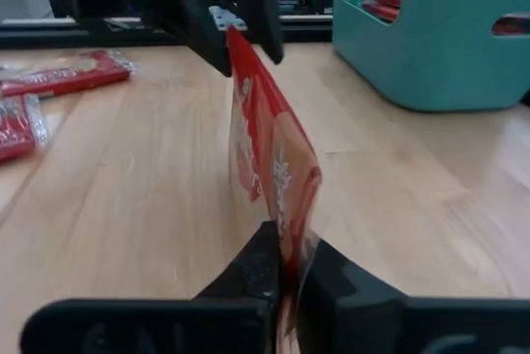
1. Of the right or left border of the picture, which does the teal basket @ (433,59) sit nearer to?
right
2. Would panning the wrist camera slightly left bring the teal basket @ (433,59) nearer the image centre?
no
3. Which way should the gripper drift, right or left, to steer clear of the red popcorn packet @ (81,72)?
right
